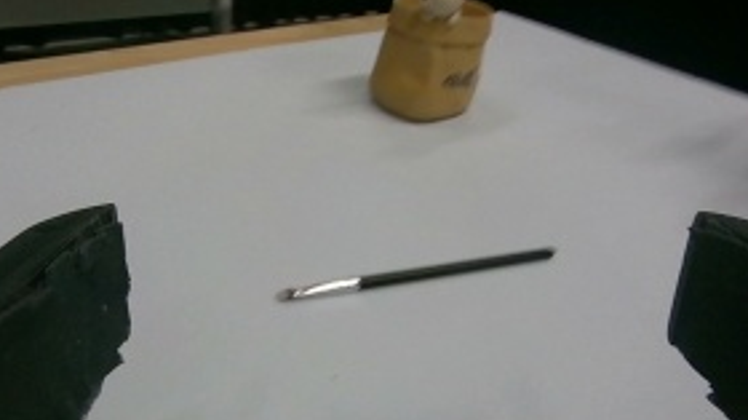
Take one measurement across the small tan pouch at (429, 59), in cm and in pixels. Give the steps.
Real span ≈ 7.2 cm
Endpoints: (411, 120), (442, 20)
Apparent span = sqrt((442 - 411)^2 + (120 - 20)^2) = 105 px
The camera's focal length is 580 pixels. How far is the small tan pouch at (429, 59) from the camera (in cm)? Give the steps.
Depth = focal length * real span / apparent span = 580 * 7.2 / 105 = 39.8 cm
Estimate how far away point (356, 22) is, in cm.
70.6
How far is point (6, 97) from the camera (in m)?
0.38
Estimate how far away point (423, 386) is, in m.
0.23
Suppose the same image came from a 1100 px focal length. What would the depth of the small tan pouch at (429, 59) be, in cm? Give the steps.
Depth = focal length * real span / apparent span = 1100 * 7.2 / 105 = 75.4 cm
